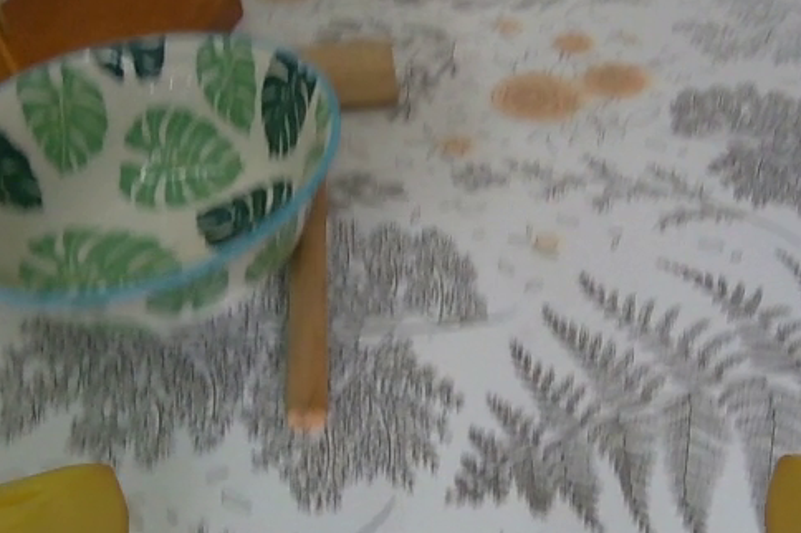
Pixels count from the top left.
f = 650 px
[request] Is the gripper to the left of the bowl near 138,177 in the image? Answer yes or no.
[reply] No.
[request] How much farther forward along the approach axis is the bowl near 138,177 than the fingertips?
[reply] Roughly 0.155 metres ahead of the tips.
